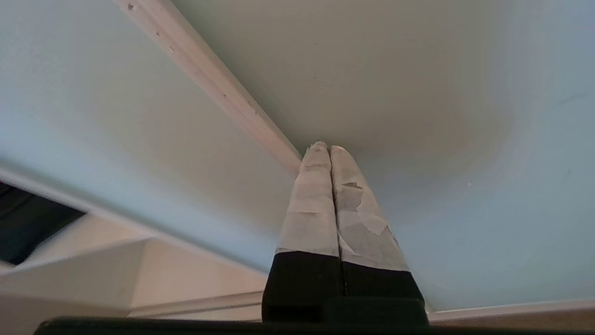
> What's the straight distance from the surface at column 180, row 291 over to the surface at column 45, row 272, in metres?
about 0.356 m
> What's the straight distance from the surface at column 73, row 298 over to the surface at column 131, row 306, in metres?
about 0.178 m
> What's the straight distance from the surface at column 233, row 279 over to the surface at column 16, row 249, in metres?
about 0.503 m
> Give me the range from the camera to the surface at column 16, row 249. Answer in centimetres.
about 51.0 cm
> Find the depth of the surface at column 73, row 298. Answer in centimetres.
about 84.9 cm
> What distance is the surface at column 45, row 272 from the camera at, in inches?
about 31.2 in
